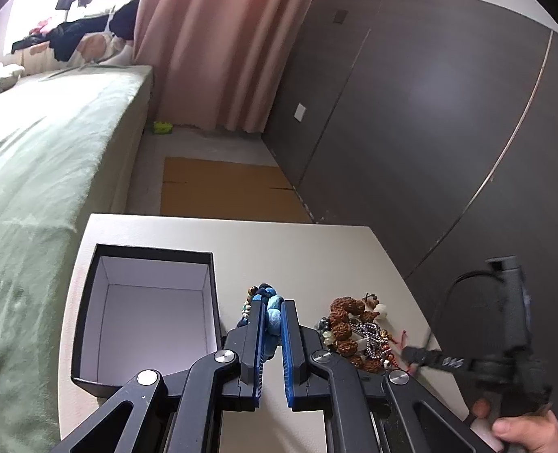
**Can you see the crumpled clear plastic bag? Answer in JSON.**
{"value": false}

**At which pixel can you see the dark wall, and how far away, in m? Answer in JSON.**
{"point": [431, 123], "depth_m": 0.585}

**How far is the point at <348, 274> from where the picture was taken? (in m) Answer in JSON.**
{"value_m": 0.315}

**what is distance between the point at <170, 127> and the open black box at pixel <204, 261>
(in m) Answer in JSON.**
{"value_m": 1.434}

